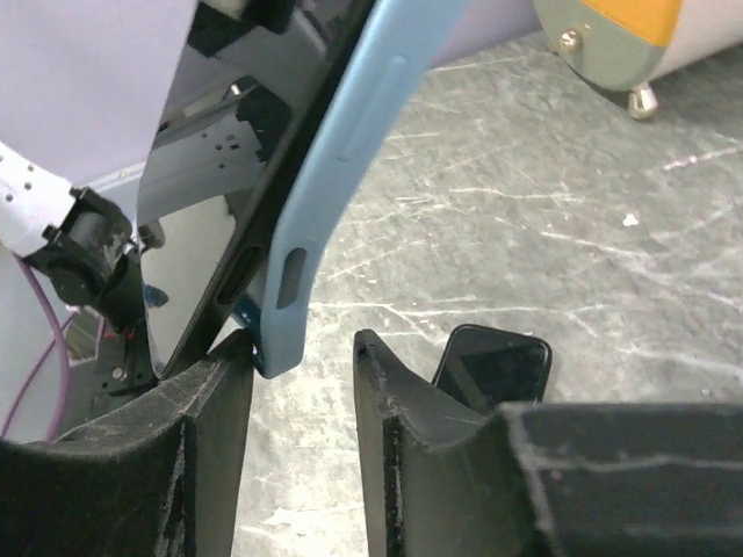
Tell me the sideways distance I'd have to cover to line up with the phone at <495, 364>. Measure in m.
0.13 m to the right.

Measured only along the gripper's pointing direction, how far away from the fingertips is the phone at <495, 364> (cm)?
~11 cm.

